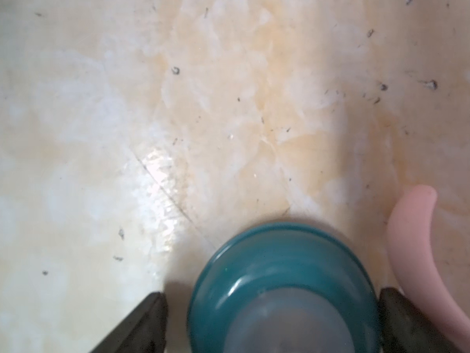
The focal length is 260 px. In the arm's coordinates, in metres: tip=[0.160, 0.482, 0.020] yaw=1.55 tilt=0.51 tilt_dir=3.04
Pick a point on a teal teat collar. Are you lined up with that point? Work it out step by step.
Teal teat collar: at (280, 254)
Spot straight below the gripper: (270, 314)
Error right in the image ~ 0.003 m
Error up in the image ~ 0.024 m
Image right, in the arm's axes = (cos(yaw), sin(yaw)) = (cos(1.55), sin(1.55)) = (0.021, 1.000)
Image up, in the arm's axes = (-sin(yaw), cos(yaw)) = (-1.000, 0.021)
Move = error right * image right + error up * image up = 0.003 * (0.021, 1.000) + 0.024 * (-1.000, 0.021) = (-0.024, 0.004) m
New position = tip + move = (0.160, 0.482) + (-0.024, 0.004) = (0.136, 0.486) m
Distance to move = sqrt((-0.024)**2 + 0.004**2) = 0.024 m
Lined up (within 0.02 m)? 0.024 >= 0.02, so no
